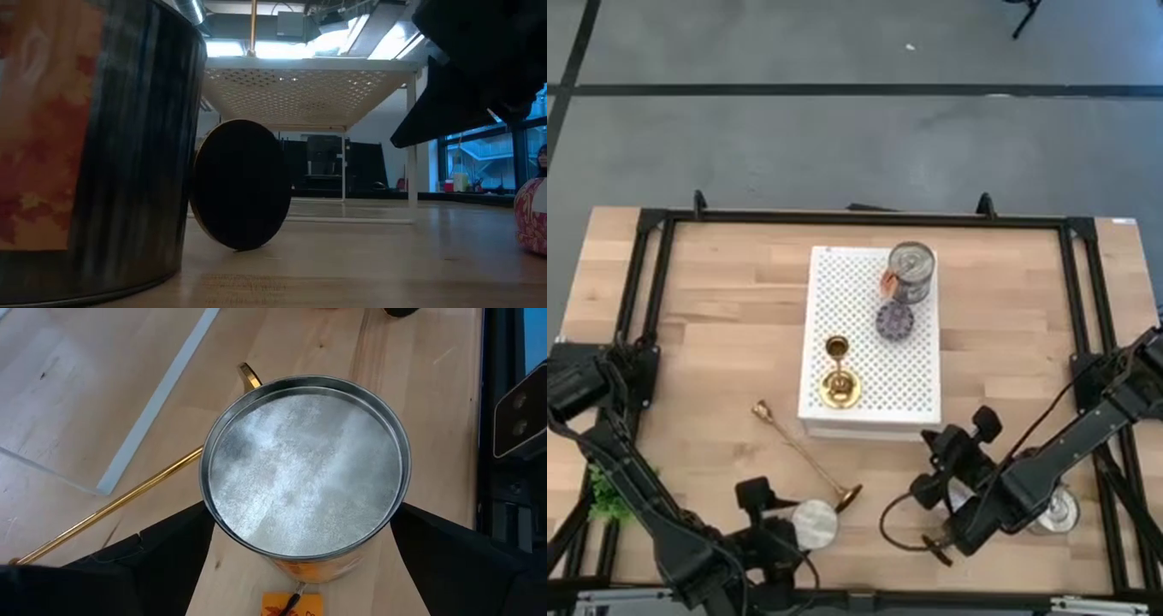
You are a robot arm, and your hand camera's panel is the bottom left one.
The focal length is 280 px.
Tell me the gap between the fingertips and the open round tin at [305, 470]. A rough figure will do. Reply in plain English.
The separation between the fingertips and the open round tin at [305, 470] measures 2 cm.
